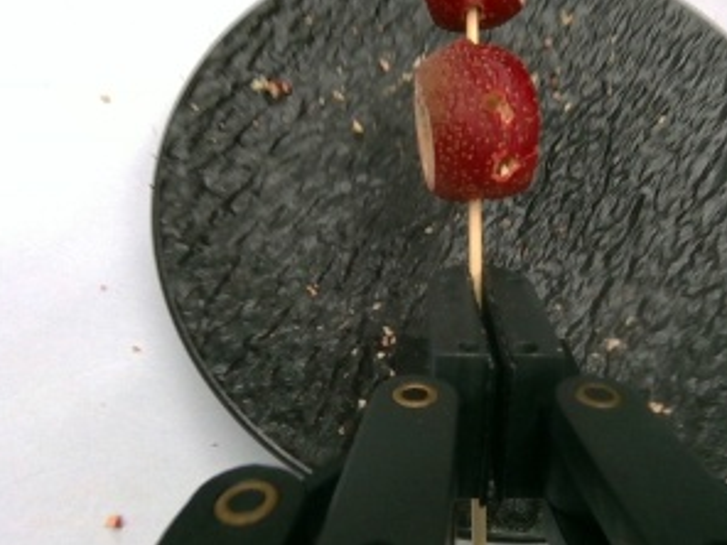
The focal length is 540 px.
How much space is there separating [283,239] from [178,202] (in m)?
0.032

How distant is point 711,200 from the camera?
166 mm

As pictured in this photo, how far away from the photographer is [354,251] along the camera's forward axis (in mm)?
165

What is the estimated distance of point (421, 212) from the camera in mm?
172

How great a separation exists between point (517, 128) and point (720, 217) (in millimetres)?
124

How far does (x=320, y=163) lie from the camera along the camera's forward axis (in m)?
0.177

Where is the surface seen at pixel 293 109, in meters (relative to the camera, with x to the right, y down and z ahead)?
(-0.023, -0.055, 0.183)

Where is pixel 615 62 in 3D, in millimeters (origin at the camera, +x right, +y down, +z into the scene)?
(94, -78, 190)

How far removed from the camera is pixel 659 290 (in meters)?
0.157

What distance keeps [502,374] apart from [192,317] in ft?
0.313

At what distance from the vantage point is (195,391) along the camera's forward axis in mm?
162

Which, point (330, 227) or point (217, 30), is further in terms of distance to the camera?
point (217, 30)

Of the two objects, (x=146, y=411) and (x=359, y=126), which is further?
(x=359, y=126)

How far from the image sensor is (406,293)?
0.161m

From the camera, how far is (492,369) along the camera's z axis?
78 millimetres

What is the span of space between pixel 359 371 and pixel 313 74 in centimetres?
10.5

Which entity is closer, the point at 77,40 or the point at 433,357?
the point at 433,357
